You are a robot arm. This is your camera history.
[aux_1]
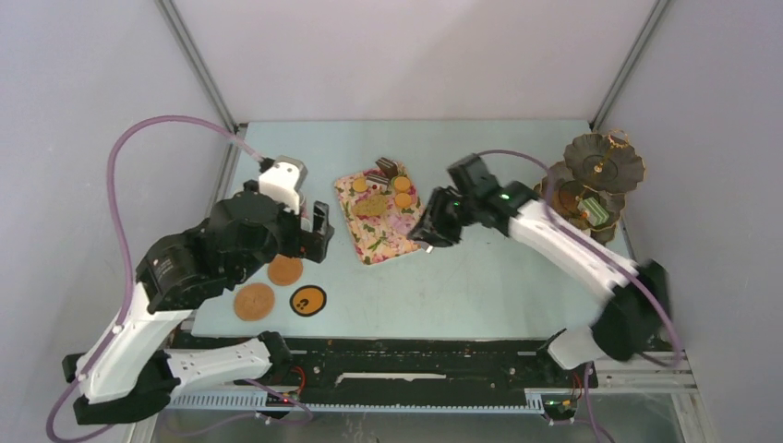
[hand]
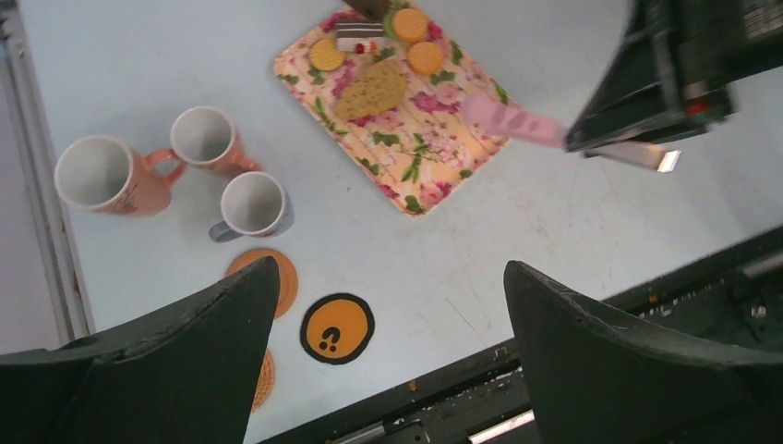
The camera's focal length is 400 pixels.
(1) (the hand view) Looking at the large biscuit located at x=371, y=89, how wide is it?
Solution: 5.9 cm.
